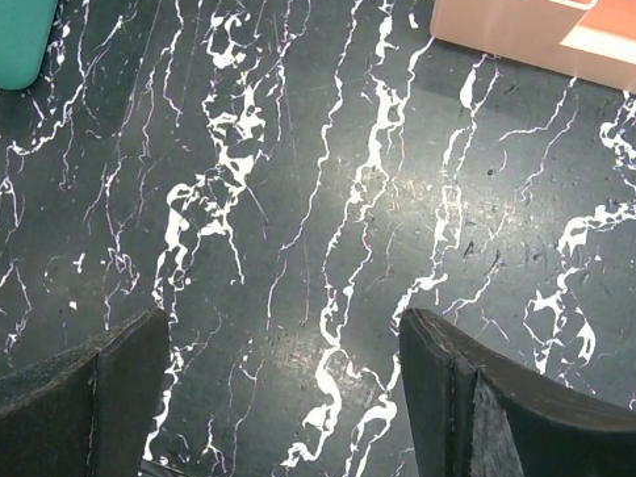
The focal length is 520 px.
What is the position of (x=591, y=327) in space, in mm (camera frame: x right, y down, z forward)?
(191, 62, 358)

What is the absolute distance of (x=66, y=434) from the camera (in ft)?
0.265

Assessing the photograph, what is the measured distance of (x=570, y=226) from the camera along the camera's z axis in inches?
14.22

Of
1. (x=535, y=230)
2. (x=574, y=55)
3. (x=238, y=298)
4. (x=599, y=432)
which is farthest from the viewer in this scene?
(x=238, y=298)

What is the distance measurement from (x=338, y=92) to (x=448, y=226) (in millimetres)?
127

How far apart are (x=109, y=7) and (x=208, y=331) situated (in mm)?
266

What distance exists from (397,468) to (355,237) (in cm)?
17.2

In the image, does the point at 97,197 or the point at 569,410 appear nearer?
the point at 569,410

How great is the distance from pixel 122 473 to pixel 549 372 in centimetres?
32.9

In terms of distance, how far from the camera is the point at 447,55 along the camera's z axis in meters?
0.375

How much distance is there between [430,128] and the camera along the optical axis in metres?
0.375

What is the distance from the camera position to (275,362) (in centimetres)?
38.5

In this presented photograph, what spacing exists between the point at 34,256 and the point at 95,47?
174 millimetres

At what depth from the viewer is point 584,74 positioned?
1.163ft

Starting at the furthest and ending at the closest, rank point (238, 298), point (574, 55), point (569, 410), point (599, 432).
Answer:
1. point (238, 298)
2. point (574, 55)
3. point (569, 410)
4. point (599, 432)

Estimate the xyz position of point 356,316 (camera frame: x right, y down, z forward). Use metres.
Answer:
(0.028, 0.057, 0.379)

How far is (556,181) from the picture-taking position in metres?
0.363

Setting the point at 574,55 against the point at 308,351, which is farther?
the point at 308,351

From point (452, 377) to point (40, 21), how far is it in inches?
16.74

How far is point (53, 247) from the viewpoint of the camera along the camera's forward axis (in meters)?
0.411

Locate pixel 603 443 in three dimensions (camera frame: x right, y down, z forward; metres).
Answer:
(0.028, 0.020, 0.050)

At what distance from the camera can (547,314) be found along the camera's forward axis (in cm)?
36.2

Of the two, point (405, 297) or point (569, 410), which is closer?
point (569, 410)
